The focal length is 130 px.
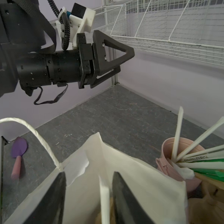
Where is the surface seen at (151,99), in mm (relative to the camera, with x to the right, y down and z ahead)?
(192, -62, 687)

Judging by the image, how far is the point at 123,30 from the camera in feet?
1.820

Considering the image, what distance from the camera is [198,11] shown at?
41.3cm

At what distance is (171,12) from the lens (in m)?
0.459

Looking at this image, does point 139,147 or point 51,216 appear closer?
point 51,216

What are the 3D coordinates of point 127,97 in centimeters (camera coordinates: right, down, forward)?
(7.8, -7.1, 70.3)

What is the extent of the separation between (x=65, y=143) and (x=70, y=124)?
4.35 inches

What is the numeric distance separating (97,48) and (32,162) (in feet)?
1.590

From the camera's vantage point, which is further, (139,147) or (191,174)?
(139,147)

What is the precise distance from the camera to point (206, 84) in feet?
1.613

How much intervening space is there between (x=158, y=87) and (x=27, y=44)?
58.2 centimetres

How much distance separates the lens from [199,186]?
0.361 metres

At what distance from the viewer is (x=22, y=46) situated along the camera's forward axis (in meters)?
0.162

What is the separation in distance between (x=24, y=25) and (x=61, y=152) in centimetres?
43.4

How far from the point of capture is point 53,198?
0.219 ft

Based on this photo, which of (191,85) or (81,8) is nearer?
(81,8)

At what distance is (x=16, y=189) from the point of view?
0.386m

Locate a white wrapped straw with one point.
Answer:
[104,193]
